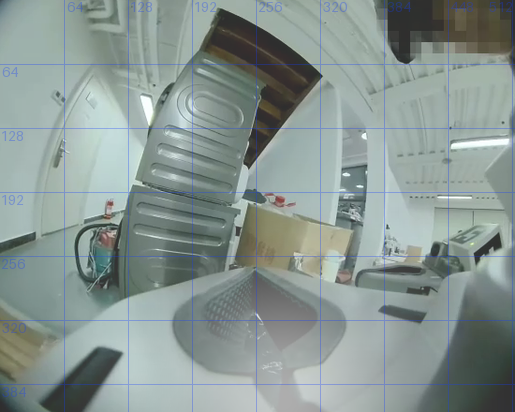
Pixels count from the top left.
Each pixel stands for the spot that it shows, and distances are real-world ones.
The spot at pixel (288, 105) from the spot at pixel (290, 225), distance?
Approximately 166.8 cm

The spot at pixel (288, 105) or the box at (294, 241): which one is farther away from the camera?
The spot at pixel (288, 105)

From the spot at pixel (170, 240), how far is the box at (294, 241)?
Approximately 57.1 cm

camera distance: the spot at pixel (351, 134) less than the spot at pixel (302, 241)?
No

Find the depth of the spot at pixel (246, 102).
Approximately 71.4 cm

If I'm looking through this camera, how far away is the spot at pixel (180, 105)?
Approximately 53.3 cm

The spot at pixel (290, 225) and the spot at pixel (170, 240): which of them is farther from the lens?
The spot at pixel (290, 225)

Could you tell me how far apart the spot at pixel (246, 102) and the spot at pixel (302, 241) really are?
Approximately 82.2 cm

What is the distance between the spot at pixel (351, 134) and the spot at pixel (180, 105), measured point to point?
Approximately 445.2 cm

